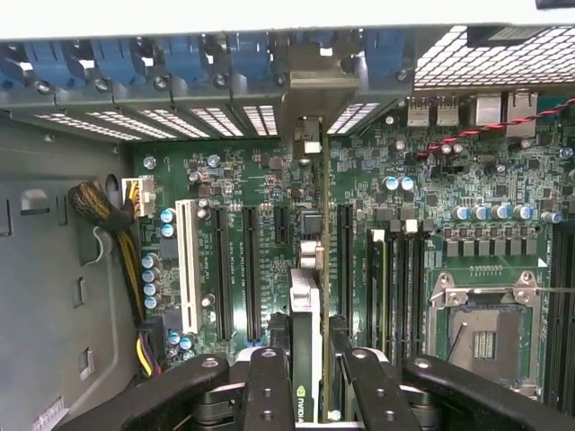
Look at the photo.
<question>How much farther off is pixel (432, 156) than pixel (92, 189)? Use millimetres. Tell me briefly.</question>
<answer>Looks like 63 mm.</answer>
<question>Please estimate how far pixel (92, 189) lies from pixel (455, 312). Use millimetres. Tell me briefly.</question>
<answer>Somewhere around 231 mm.</answer>
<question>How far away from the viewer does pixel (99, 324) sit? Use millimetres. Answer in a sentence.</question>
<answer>The depth is 198 mm.</answer>
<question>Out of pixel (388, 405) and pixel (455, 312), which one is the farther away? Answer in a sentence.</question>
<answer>It's pixel (455, 312).</answer>
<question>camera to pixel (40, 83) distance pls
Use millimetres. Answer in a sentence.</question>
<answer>Pixel (40, 83) sits about 117 mm away.</answer>
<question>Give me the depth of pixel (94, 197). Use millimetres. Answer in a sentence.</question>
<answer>Its depth is about 164 mm.</answer>
